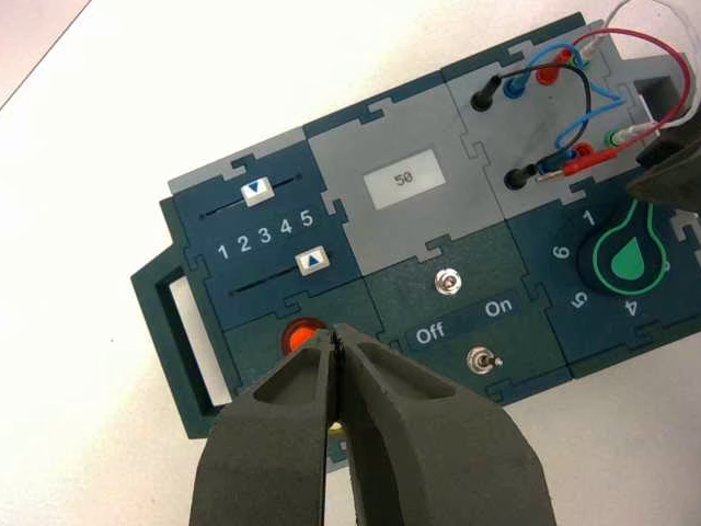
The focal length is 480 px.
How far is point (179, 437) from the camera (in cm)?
41.0
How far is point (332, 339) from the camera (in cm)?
13.0
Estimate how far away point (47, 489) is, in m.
0.41
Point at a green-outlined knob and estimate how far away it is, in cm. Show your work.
Location: (622, 263)
Edges: (578, 264), (660, 240)
Span in pixels = √((660 − 578)² + (264 − 240)²) = 85 px
Actual span ≈ 5.2 cm
Depth = focal length × actual span / span in pixels = 480 × 5.2 / 85 = 29.4 cm
